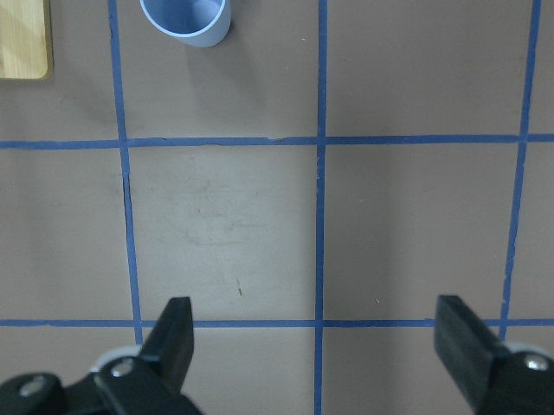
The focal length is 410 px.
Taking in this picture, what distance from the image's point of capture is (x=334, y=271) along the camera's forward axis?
51.4cm

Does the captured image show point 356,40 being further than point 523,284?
No

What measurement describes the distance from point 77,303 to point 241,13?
41.8cm

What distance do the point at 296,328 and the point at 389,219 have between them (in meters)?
0.186

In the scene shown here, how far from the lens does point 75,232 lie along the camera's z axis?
51.1cm

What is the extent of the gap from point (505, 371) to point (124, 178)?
0.476 metres

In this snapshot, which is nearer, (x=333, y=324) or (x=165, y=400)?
(x=165, y=400)

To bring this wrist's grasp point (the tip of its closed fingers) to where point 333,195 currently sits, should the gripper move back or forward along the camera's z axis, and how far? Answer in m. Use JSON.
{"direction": "forward", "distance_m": 0.336}

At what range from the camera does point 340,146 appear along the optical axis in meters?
0.484

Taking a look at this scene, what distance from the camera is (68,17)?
46.2 cm

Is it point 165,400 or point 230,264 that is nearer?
point 165,400

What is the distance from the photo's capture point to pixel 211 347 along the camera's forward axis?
0.538 m

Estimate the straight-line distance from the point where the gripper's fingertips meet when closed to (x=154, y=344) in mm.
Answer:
67

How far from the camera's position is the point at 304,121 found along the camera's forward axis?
1.571 ft

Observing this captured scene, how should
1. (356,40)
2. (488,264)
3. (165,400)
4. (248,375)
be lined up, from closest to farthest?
(165,400) → (356,40) → (488,264) → (248,375)

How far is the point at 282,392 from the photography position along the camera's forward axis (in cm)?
54.9

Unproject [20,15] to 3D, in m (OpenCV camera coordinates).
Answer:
(-0.299, -0.217, 0.456)

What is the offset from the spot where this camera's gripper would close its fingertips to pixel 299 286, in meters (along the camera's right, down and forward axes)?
(0.008, 0.065, 0.360)

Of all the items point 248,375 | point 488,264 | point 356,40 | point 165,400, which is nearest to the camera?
point 165,400

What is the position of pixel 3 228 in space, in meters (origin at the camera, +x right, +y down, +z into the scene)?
(-0.355, 0.029, 0.511)

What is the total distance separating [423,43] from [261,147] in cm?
21.9

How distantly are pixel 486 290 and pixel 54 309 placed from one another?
22.07 inches

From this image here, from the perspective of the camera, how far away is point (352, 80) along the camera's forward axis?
0.469 meters

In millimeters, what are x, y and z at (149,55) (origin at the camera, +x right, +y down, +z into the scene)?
(-156, -174, 468)

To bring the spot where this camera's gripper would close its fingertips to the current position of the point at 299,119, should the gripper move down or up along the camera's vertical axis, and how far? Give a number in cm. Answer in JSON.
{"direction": "up", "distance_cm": 14.1}

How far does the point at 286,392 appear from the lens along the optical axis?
0.549 metres

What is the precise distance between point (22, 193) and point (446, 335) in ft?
1.746
